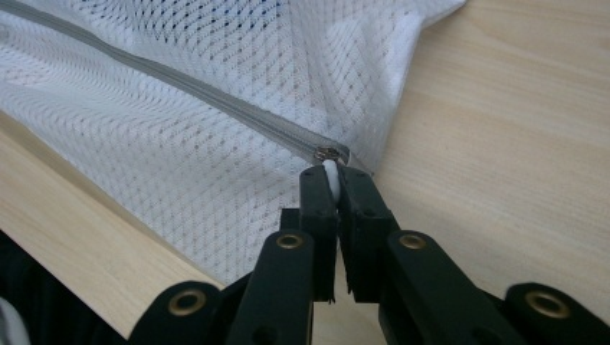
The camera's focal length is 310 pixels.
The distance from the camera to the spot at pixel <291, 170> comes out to 0.159 m.
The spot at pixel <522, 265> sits 0.134 m from the camera.
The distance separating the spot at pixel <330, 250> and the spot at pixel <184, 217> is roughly 0.117 m.
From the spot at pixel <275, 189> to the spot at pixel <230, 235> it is 0.033 m.
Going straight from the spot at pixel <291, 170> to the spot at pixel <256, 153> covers 0.023 m.
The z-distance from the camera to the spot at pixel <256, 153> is 0.167 m.
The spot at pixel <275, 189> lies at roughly 0.159 m from the camera.
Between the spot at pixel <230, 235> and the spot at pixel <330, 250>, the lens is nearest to the spot at pixel <330, 250>.
